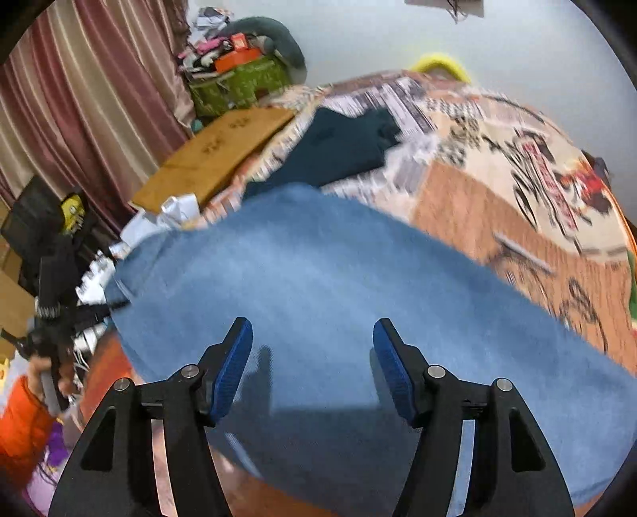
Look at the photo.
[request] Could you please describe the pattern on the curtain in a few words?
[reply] Vertical stripes
[request] how far the denim @ column 339, row 298 from the point at column 337, row 204
I need it in cm.
[reply] 10.4 cm
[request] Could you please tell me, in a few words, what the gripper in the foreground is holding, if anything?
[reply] Nothing; its jaws are open
[request] depth from camera for the denim @ column 339, row 298
I need it in cm.
[reply] 17.4 cm
[request] please estimate depth for the point at column 235, row 95
I need it in cm.
[reply] 118.8 cm
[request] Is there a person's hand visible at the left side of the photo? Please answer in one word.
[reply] Yes
